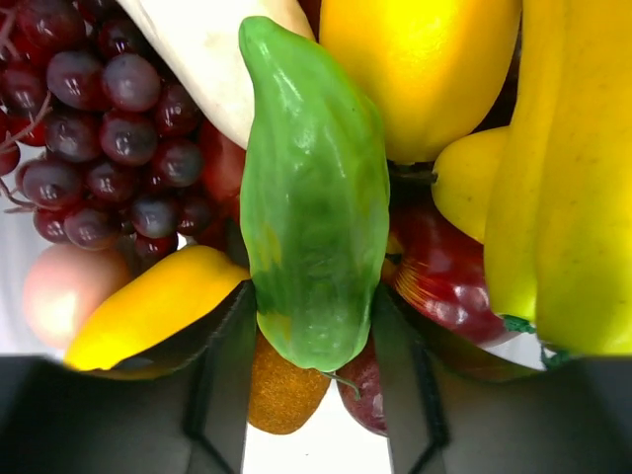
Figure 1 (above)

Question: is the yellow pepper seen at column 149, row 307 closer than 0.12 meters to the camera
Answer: No.

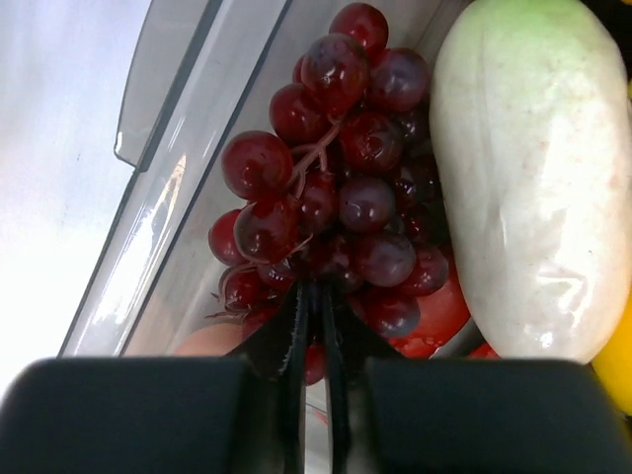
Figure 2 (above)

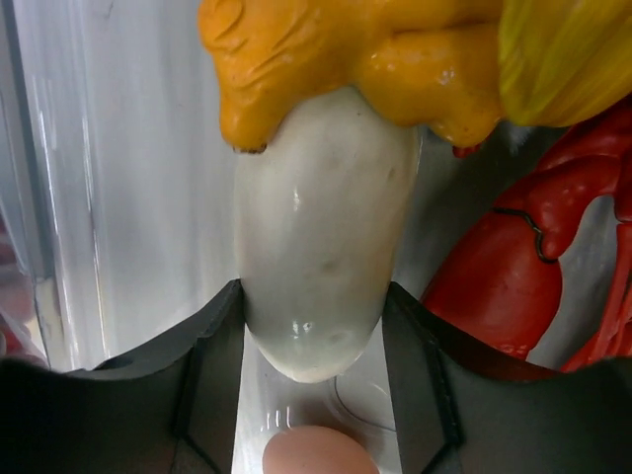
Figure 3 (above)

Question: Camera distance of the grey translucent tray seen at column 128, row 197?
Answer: 0.194 meters.

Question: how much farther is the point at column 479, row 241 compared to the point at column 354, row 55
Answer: 0.048 meters.

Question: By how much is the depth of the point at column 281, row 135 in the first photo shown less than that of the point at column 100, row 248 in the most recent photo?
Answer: 0.107 meters.

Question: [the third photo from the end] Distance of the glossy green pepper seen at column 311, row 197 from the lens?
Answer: 0.107 meters.

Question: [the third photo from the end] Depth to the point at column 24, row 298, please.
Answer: 0.186 meters.

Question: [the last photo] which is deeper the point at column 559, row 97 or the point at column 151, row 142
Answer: The point at column 151, row 142.

